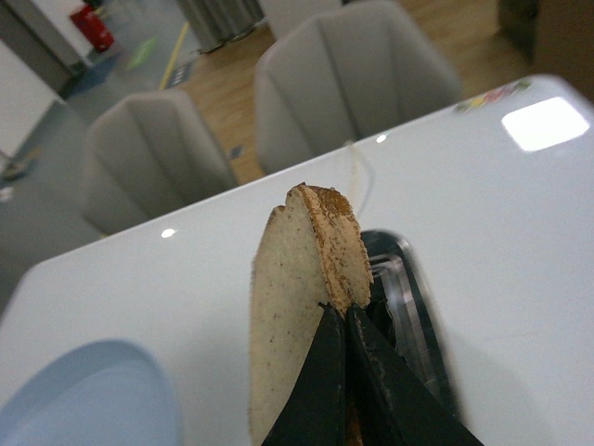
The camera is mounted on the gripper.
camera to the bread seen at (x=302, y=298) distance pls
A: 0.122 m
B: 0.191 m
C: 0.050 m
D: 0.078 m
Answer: A: 0.122 m
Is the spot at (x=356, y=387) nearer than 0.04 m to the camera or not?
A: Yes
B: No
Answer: B: No
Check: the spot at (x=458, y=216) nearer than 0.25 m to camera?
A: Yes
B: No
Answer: B: No
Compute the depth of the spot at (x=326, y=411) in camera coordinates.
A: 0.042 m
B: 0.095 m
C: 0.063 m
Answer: C: 0.063 m
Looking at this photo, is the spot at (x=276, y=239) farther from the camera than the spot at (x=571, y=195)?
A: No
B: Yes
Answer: A: No
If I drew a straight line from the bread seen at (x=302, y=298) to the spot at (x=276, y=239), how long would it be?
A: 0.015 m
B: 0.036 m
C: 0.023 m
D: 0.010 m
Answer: B: 0.036 m
